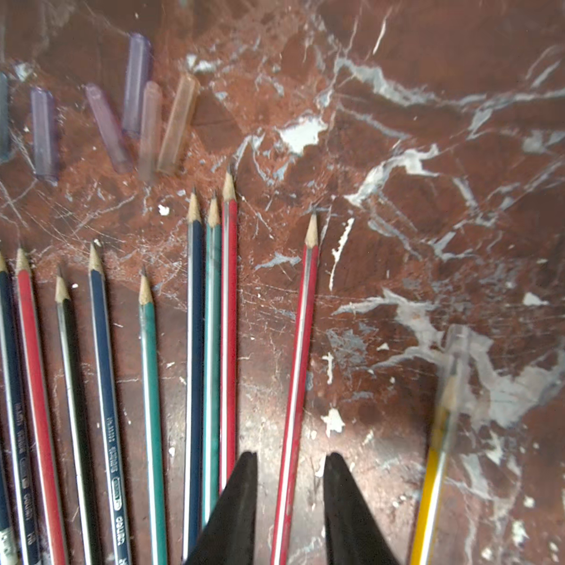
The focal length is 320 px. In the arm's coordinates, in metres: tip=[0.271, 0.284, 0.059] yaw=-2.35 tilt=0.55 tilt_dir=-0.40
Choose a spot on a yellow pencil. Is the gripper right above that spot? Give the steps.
Yellow pencil: at (432, 469)
Going straight down, the gripper lands at: (315, 410)
Gap right in the picture ≈ 0.049 m
Gap up in the picture ≈ -0.019 m
Picture right, in the arm's axes = (cos(yaw), sin(yaw)) = (cos(-2.35), sin(-2.35)) = (-0.703, -0.711)
Picture up, in the arm's axes = (-sin(yaw), cos(yaw)) = (0.711, -0.703)
Move = gap right × picture right + gap up × picture up = 0.049 × (-0.703, -0.711) + (-0.019) × (0.711, -0.703) = (-0.048, -0.021) m
New position = tip + move = (0.271, 0.284) + (-0.048, -0.021) = (0.223, 0.263) m
Length of the move = √((-0.048)² + (-0.021)²) = 0.052 m
Lined up (within 0.02 m)? 0.052 ≥ 0.02, so no
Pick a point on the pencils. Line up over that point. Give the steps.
Pencils: at (152, 391)
Going straight down, the gripper lands at: (315, 410)
Gap right in the picture ≈ -0.081 m
Gap up in the picture ≈ 0.005 m
Picture right, in the arm's axes = (cos(yaw), sin(yaw)) = (cos(-2.35), sin(-2.35)) = (-0.703, -0.711)
Picture up, in the arm's axes = (-sin(yaw), cos(yaw)) = (0.711, -0.703)
Move = gap right × picture right + gap up × picture up = -0.081 × (-0.703, -0.711) + 0.005 × (0.711, -0.703) = (0.060, 0.054) m
New position = tip + move = (0.271, 0.284) + (0.060, 0.054) = (0.331, 0.338) m
Length of the move = √(0.060² + 0.054²) = 0.081 m
Lined up before moving (within 0.02 m)? 0.081 ≥ 0.02, so no
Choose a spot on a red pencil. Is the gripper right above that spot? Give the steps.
Red pencil: at (303, 342)
Going straight down, the gripper lands at: (315, 410)
Gap right in the picture ≈ -0.005 m
Gap up in the picture ≈ 0.029 m
Picture right, in the arm's axes = (cos(yaw), sin(yaw)) = (cos(-2.35), sin(-2.35)) = (-0.703, -0.711)
Picture up, in the arm's axes = (-sin(yaw), cos(yaw)) = (0.711, -0.703)
Move = gap right × picture right + gap up × picture up = -0.005 × (-0.703, -0.711) + 0.029 × (0.711, -0.703) = (0.024, -0.017) m
New position = tip + move = (0.271, 0.284) + (0.024, -0.017) = (0.295, 0.267) m
Length of the move = √(0.024² + (-0.017)²) = 0.029 m
Lined up (within 0.02 m)? 0.029 ≥ 0.02, so no
